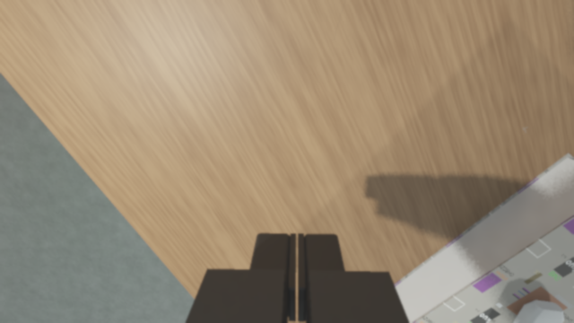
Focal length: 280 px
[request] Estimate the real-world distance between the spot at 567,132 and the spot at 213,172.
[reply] ~8.7 in
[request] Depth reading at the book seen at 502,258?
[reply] ~6.6 in
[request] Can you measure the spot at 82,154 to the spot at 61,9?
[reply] ~3.6 in
